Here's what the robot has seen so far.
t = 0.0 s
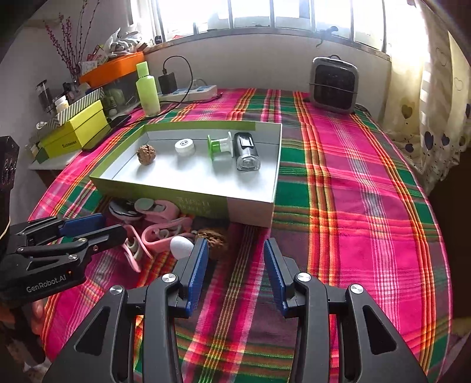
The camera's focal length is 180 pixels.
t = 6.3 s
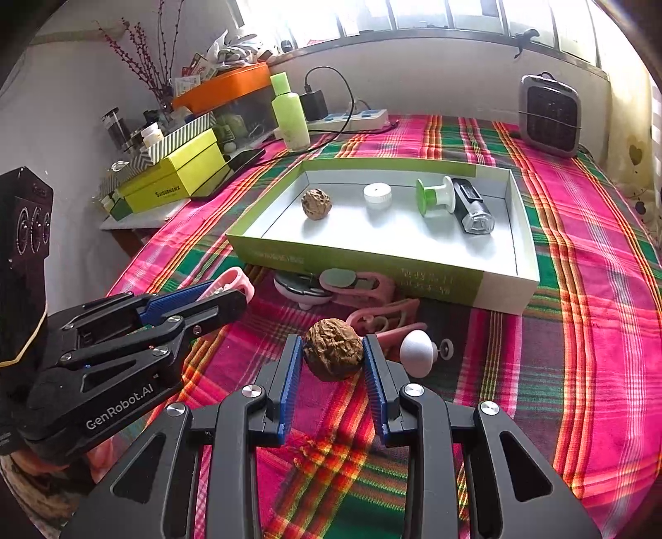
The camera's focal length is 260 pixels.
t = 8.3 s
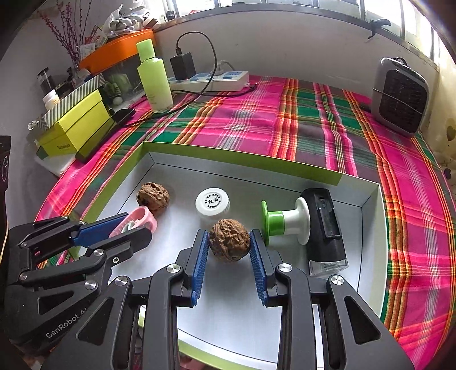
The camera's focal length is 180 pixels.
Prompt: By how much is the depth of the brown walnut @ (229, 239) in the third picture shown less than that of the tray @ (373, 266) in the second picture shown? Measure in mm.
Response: 52

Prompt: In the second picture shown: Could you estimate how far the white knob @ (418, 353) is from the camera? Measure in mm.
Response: 123

